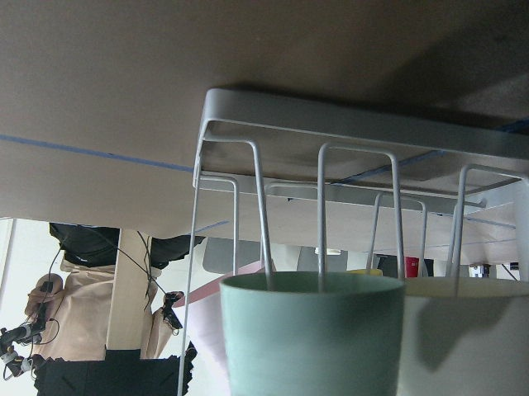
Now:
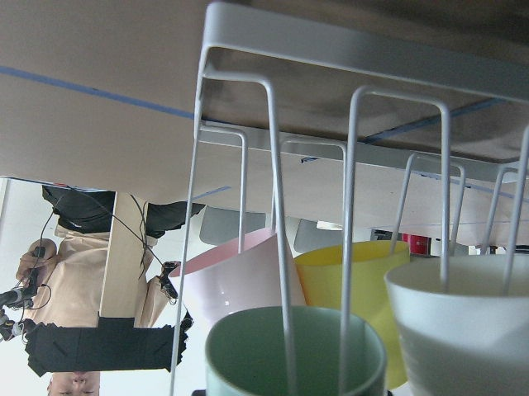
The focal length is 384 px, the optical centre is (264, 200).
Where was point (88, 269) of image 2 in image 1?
[94, 302]
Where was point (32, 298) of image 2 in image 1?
[40, 333]
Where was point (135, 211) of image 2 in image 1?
[139, 244]
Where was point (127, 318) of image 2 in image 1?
[133, 350]
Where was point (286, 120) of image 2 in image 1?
[270, 168]
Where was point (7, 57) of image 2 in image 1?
[42, 133]
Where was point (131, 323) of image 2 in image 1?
[137, 355]
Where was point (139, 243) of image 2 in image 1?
[144, 275]
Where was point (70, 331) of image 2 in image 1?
[78, 365]
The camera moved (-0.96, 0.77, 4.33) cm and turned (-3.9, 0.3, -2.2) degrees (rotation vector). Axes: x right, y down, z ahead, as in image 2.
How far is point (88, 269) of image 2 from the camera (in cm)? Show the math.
Match in image 1: (94, 302)
Lens distortion: small
With the camera's turn undone = (94, 302) rotated by (3.9, -0.3, 2.2) degrees = (91, 268)
Shift in x = 91 - 88 = 3 px, too small to triangulate
Depth: about 153.3 cm
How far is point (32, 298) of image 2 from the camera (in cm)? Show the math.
Match in image 1: (40, 333)
Lens distortion: small
With the camera's turn undone = (40, 333) rotated by (3.9, -0.3, 2.2) degrees = (37, 296)
Shift in x = 37 - 32 = 5 px, too small to triangulate
Depth: about 123.6 cm
